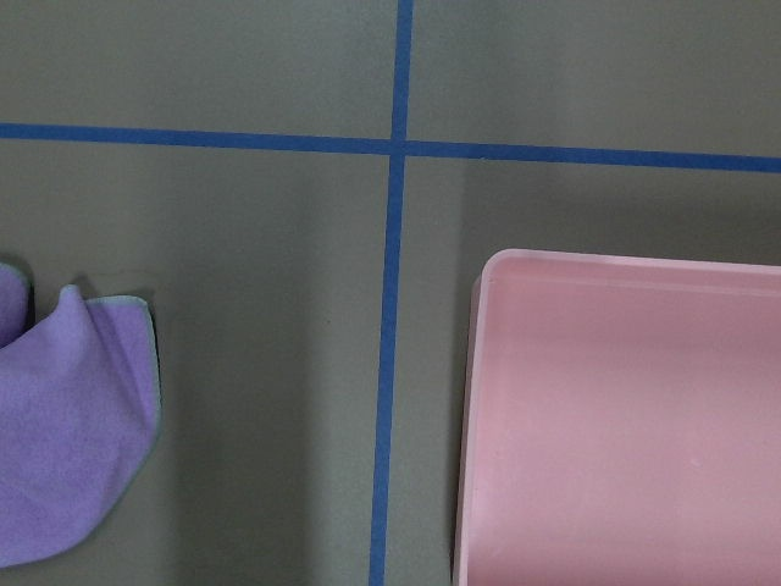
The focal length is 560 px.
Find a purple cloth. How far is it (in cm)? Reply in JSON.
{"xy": [79, 387], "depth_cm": 33.2}
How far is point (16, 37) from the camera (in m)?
0.374
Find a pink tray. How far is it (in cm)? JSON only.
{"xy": [622, 452], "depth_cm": 36.9}
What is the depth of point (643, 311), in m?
0.367
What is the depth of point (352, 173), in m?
0.372
